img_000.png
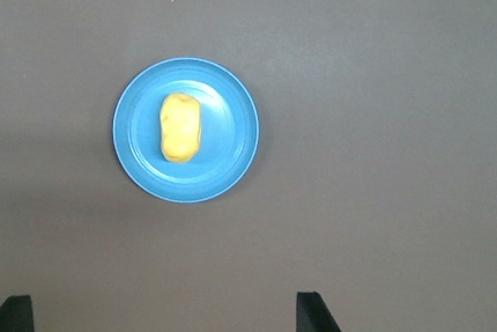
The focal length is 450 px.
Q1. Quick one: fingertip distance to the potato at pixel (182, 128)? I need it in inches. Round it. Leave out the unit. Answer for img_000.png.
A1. 16

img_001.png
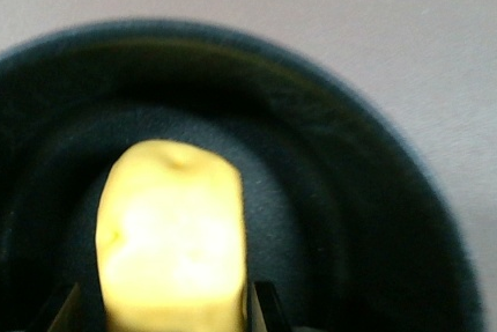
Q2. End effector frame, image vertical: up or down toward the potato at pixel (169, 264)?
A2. up

